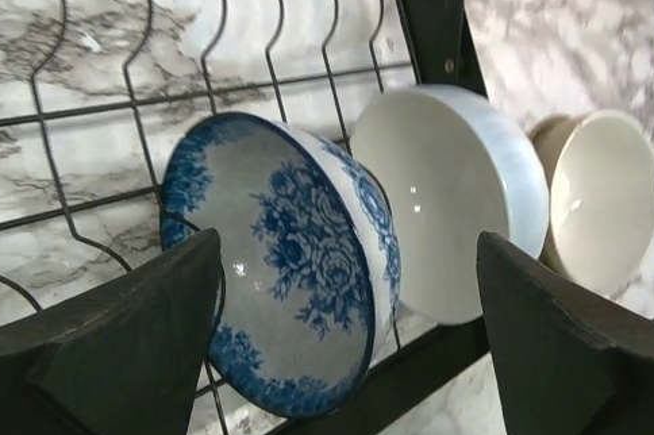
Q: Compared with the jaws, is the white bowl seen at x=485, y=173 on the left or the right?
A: right
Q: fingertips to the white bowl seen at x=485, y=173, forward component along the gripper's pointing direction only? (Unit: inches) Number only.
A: 2.4
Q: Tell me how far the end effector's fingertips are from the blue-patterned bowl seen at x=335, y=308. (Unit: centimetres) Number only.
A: 6.3
